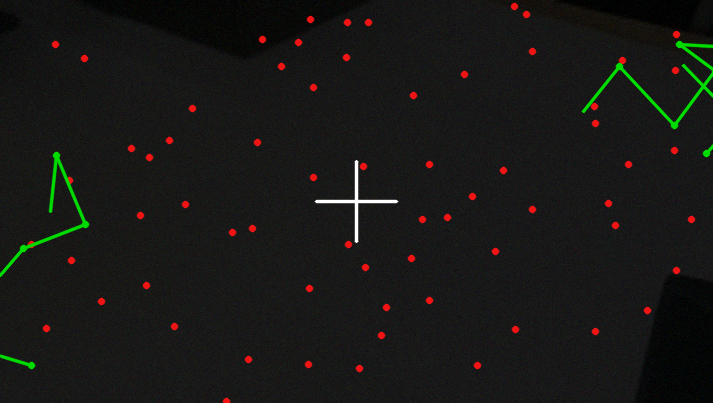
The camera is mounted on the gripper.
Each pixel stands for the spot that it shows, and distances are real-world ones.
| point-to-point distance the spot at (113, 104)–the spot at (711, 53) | 32 cm |
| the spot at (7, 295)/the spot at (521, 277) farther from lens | The spot at (521, 277) |
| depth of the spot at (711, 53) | 41 cm |
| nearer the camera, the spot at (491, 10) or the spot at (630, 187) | The spot at (630, 187) |
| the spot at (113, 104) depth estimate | 31 cm |
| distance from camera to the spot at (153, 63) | 35 cm |
